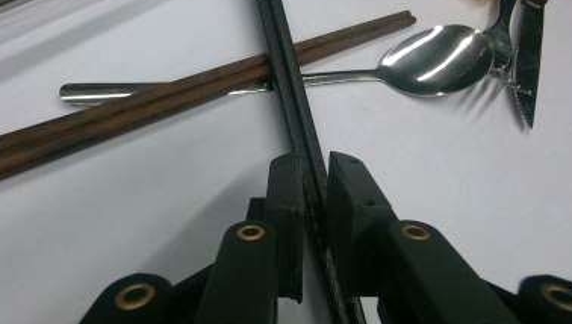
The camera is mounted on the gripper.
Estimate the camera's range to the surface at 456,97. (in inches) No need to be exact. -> Depth: 6 inches.
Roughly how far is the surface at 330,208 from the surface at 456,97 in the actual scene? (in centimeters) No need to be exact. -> Estimated: 11 centimeters.
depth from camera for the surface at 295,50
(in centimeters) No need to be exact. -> It's roughly 15 centimeters from the lens.
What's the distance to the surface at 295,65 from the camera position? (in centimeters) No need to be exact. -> 14 centimeters or so.
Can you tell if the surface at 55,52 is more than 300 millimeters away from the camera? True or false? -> false
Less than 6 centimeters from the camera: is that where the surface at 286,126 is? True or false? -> false
